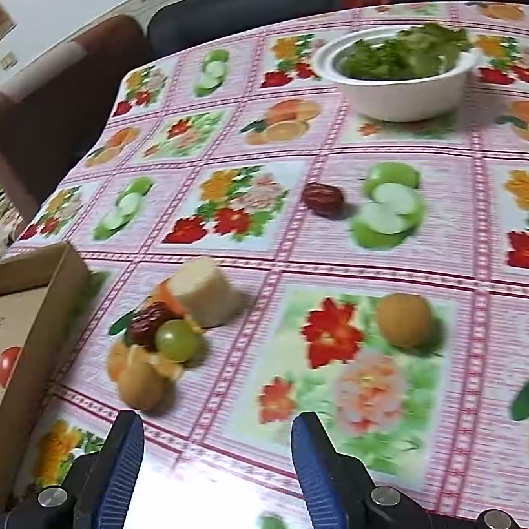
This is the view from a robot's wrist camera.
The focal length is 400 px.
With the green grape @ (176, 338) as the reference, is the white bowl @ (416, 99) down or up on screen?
up
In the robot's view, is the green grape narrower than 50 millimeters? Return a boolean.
true
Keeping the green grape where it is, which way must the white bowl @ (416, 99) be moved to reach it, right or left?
left
